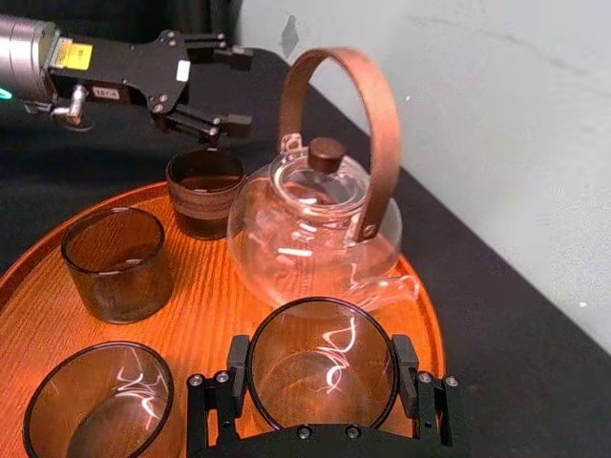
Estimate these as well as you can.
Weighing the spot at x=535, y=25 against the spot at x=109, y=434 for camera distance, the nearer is the spot at x=109, y=434.
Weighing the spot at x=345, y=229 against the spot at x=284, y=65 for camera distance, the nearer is the spot at x=345, y=229.
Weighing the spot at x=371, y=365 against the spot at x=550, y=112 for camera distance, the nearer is the spot at x=371, y=365.
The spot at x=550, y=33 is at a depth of 30.3 cm.
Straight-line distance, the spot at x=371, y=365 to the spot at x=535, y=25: 31.4 cm.
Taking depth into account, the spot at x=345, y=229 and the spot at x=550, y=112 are 21.6 cm apart.
